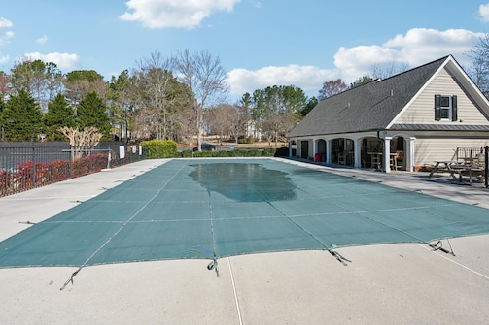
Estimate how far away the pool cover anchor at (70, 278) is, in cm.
353.2
